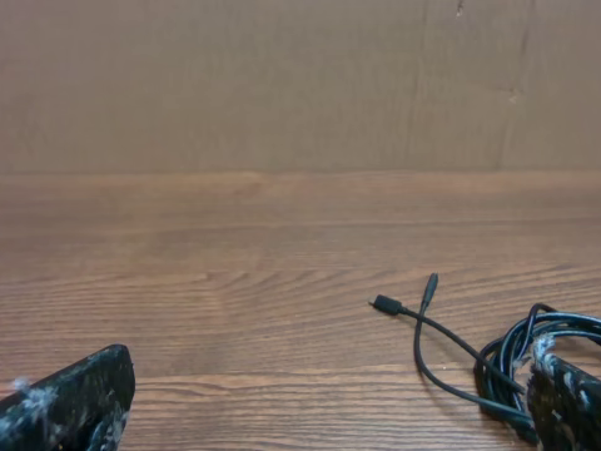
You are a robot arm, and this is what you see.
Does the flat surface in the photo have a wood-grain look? Yes, it does
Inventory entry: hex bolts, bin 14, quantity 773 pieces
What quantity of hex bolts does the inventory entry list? 773 pieces
Straight-line distance, the spot at (391, 266) to the spot at (253, 243) in millimeters? Digits only. 150
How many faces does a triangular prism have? Five faces
Which has more distance from the camera: the spot at (391, 266) or the plain brown wall at (311, 75)? plain brown wall at (311, 75)
What distance separates the spot at (561, 422) from the camera in millimeters? Digits only. 78
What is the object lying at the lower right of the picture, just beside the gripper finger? A coiled black cable
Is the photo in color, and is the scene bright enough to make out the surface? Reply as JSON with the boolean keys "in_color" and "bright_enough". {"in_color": true, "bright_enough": true}
